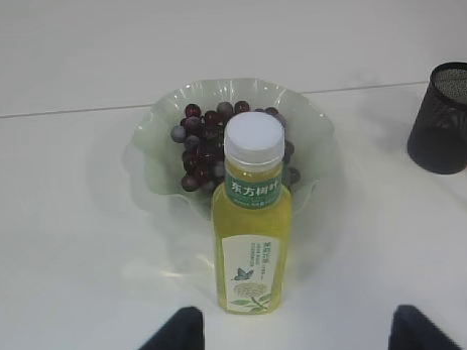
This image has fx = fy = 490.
### Would you say my fingertips are to the left of the white cap @ [254, 139]?
(A) Yes (B) No
(B)

### Would the gripper's fingertips be short of the white cap @ [254, 139] after a 0.36 metres push forward?
(A) Yes (B) No
(B)

### State whether the bottle appears to the right or left of the fingertips in the image.
(A) right (B) left
(B)

### Which vertical direction in the image is the white cap @ [254, 139] from the bottle? Choose up or down.
(A) up (B) down
(A)

